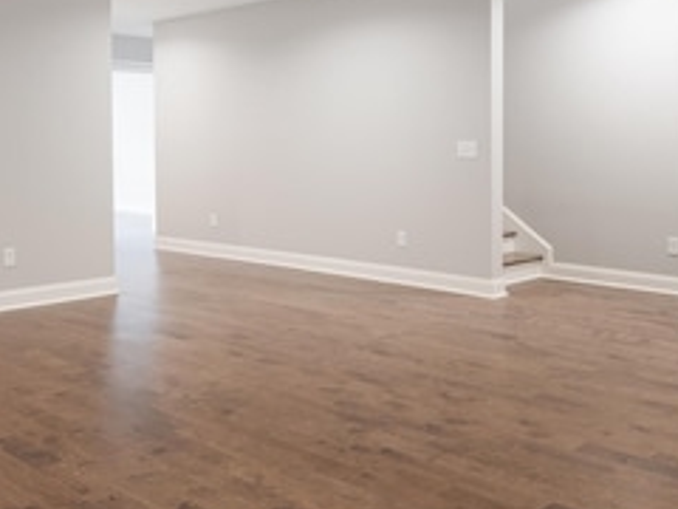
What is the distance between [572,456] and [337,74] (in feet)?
15.7

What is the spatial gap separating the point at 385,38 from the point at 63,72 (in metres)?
2.86

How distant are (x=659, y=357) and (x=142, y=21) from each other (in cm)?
659

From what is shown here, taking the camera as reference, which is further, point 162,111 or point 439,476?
point 162,111

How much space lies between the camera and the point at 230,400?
3957 millimetres

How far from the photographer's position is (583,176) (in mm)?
7448

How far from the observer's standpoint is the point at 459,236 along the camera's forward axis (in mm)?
6882

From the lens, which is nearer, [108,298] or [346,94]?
[108,298]

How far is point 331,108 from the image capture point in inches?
297

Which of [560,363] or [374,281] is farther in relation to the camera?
[374,281]

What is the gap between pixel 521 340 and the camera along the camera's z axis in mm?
5366

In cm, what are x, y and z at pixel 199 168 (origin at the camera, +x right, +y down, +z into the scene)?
(-157, -97, 869)

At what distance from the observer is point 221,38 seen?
828 cm

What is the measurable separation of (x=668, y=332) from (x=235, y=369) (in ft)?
9.60

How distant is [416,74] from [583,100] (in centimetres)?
152

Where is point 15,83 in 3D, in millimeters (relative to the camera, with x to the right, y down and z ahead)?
(-2464, -1297, 5702)

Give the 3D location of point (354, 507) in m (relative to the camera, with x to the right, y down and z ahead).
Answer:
(0.03, 0.85, 2.90)

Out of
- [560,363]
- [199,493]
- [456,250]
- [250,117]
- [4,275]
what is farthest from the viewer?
[250,117]

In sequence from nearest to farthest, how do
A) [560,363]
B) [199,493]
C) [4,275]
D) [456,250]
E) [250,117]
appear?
1. [199,493]
2. [560,363]
3. [4,275]
4. [456,250]
5. [250,117]

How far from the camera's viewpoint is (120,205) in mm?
13644

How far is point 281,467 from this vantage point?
3.20 meters

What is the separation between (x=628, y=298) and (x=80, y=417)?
4.73m

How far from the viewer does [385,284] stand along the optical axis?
722 cm
